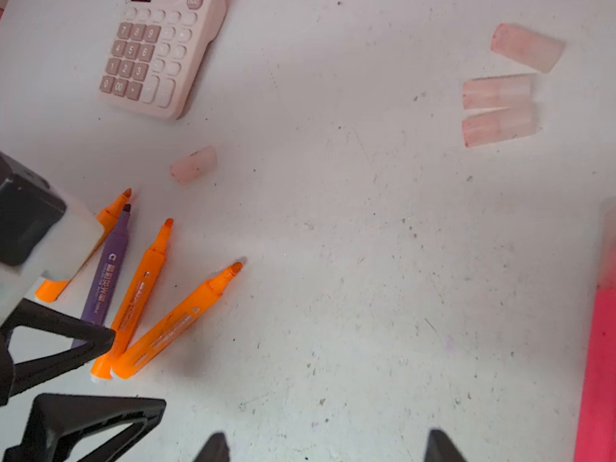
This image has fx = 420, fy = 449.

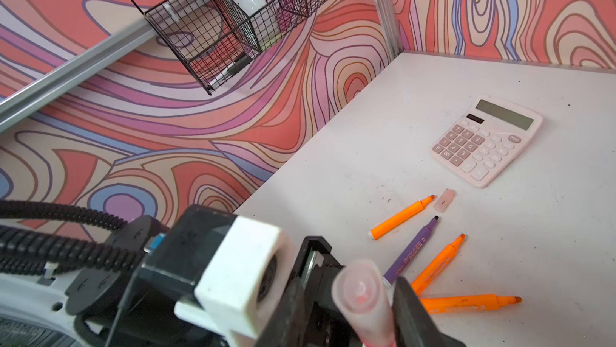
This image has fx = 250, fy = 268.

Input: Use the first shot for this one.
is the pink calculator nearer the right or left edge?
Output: left
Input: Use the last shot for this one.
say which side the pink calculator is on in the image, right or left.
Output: right
